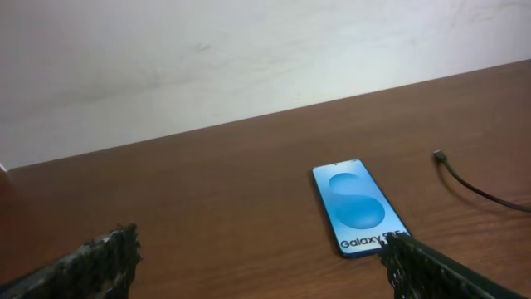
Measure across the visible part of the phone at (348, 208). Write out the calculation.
Actual span ≈ 7.5 cm
Opposite edges: (328, 216), (384, 196)
Span in the image = √((384 - 328)² + (216 - 196)²) = 59 px
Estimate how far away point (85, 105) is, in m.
0.579
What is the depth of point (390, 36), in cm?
57.7
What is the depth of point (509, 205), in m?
0.293
